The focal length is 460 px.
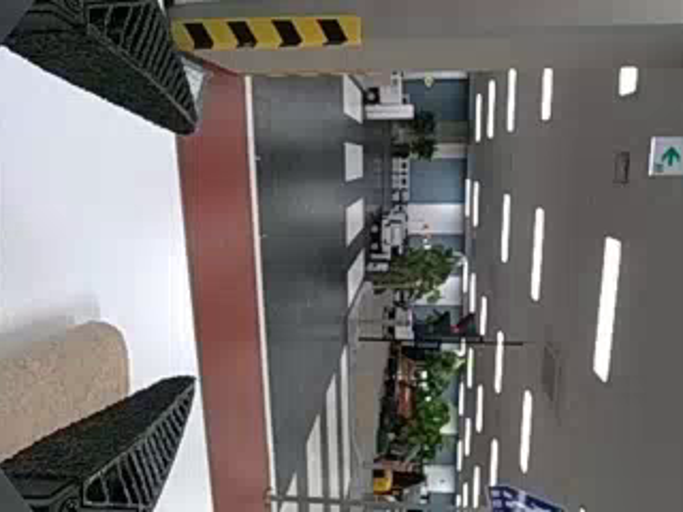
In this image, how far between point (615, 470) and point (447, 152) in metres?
10.498

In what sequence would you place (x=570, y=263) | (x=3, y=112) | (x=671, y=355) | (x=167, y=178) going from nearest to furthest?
(x=3, y=112), (x=167, y=178), (x=671, y=355), (x=570, y=263)

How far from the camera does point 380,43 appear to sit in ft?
6.444

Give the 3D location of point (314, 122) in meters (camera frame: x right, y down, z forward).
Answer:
(-0.264, -1.371, 4.779)

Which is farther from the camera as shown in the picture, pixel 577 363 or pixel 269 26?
pixel 577 363

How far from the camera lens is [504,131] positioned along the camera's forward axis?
8719 mm

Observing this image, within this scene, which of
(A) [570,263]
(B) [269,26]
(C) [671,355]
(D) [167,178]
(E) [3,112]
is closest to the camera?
(E) [3,112]

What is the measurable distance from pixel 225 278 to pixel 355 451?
17.952ft

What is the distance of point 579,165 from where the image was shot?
461.4cm

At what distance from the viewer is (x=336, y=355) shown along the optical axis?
5.955 m

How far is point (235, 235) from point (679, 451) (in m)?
3.074

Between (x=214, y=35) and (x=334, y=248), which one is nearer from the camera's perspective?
(x=214, y=35)

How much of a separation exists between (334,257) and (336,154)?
1.305 metres

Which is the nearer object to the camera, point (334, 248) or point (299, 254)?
point (299, 254)

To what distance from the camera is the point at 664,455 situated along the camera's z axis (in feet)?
9.435

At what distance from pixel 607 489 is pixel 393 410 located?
6999 millimetres

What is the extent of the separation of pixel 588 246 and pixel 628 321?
112.2cm

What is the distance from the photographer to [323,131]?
5159mm

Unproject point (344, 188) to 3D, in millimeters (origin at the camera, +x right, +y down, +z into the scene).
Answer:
(58, -941, 6493)

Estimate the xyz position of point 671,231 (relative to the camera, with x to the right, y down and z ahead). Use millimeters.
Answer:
(2174, -162, 2847)

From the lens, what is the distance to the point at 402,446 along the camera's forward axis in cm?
983.2

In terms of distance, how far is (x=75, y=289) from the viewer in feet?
1.117

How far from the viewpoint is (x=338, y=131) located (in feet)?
19.718
